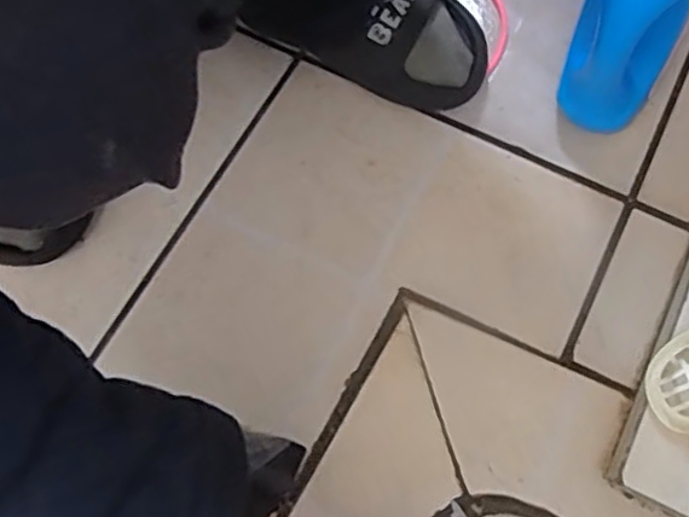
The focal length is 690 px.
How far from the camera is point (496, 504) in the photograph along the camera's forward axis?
487mm

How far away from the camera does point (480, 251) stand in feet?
1.72

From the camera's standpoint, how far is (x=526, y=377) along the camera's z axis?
0.50 m

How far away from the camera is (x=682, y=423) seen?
1.421 ft

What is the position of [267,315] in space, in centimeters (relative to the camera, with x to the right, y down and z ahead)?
(-5.0, 3.9, 54.4)

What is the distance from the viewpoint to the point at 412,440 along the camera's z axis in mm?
509

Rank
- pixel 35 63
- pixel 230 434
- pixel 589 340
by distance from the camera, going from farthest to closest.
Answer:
pixel 589 340 > pixel 230 434 > pixel 35 63

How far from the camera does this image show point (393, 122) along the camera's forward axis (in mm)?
570

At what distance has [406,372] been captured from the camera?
1.701ft

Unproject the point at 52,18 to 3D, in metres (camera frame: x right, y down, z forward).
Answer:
(-0.079, -0.069, 0.212)

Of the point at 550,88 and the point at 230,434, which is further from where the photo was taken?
the point at 550,88

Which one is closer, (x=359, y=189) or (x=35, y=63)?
(x=35, y=63)

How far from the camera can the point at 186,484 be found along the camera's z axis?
37.9 cm

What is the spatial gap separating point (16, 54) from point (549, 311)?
387 millimetres

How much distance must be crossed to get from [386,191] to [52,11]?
360 mm

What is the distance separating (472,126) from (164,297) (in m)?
0.27

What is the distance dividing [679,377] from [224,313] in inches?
12.74

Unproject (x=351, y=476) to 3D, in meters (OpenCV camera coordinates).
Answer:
(0.010, 0.146, 0.509)

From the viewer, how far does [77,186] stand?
0.817 ft

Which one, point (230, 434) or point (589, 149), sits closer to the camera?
point (230, 434)

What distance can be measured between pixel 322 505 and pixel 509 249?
0.22m

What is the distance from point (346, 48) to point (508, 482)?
0.34 meters

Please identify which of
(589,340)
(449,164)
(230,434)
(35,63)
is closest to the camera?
(35,63)
